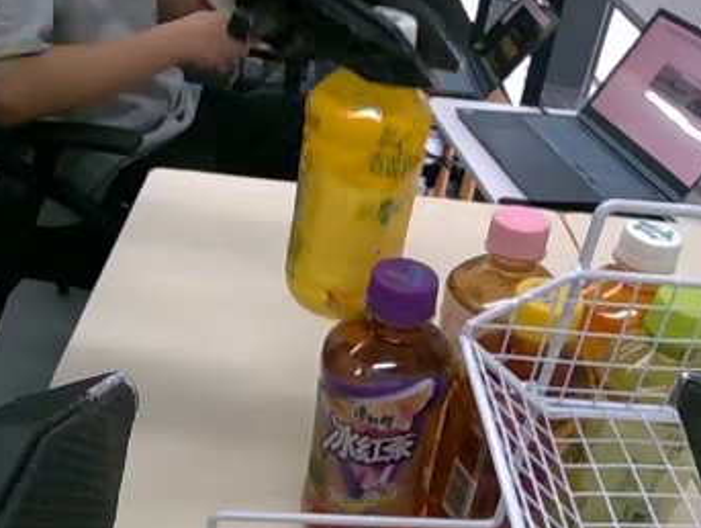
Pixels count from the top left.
### For this image, determine the depth of the spot at pixel x=31, y=459. [cm] Round it. Don't use digits.
Seven centimetres

### Tell me how far into the scene the spot at pixel x=370, y=129 sits, measured from the camera. [cm] Round it. Don't use digits.
Thirty-five centimetres

### What depth does the camera see the spot at pixel x=164, y=381 at, in cm? Round it. Don't use digits.
Forty-eight centimetres

### Which sits in front relative to the camera, the spot at pixel x=1, y=459 or the spot at pixel x=95, y=117?
The spot at pixel x=1, y=459

